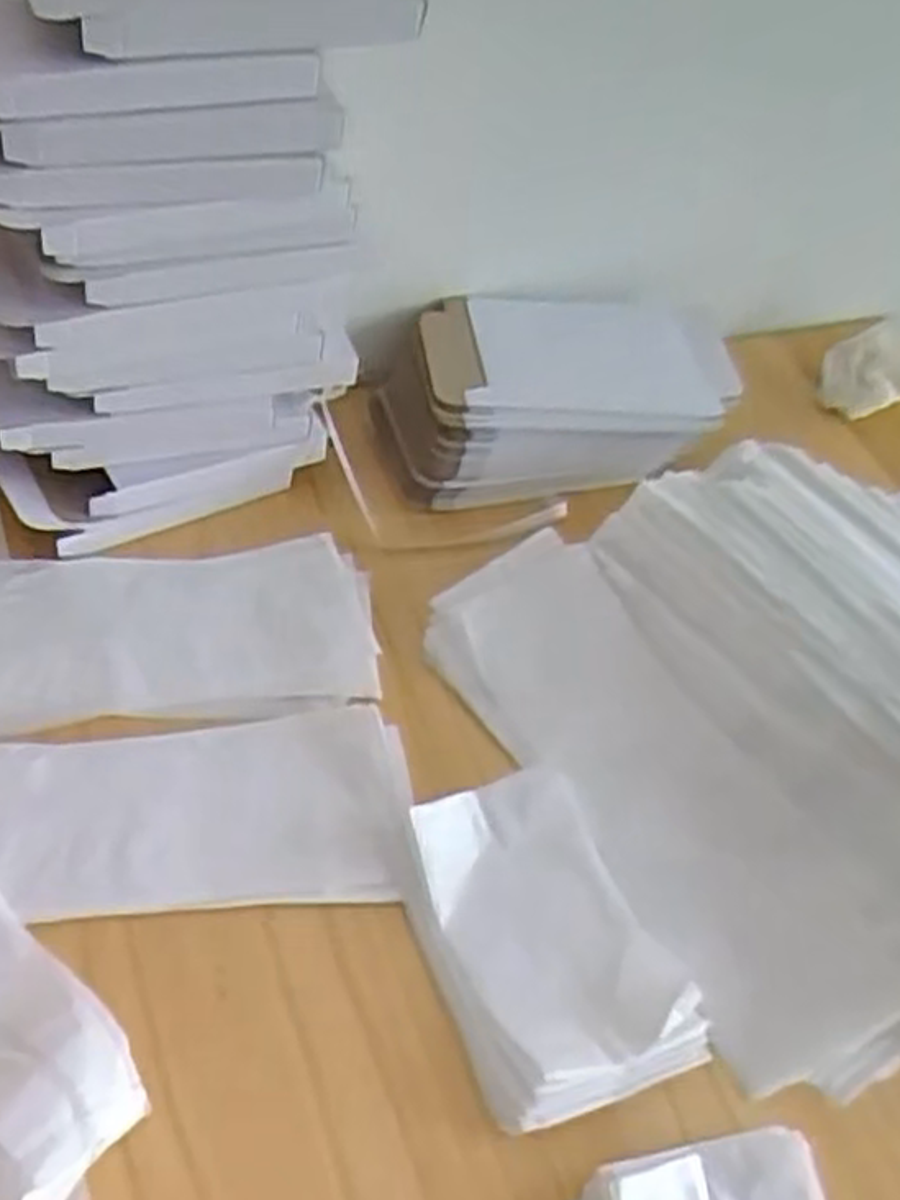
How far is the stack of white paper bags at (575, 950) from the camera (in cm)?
47.3
